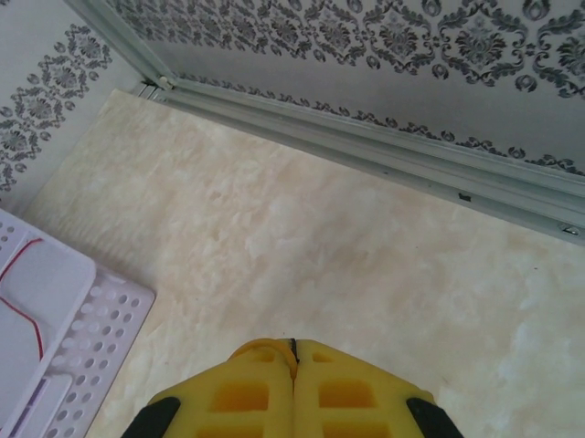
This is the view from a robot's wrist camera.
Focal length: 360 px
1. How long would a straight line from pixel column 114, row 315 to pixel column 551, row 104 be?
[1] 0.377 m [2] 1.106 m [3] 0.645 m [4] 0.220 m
1
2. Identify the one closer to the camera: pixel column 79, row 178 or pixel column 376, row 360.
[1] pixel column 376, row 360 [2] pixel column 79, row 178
1
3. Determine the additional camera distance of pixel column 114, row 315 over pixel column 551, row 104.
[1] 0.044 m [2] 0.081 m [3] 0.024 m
2
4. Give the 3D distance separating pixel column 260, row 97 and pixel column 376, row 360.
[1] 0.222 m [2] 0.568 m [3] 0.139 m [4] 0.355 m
4
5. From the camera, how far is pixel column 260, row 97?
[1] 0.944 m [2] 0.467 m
2
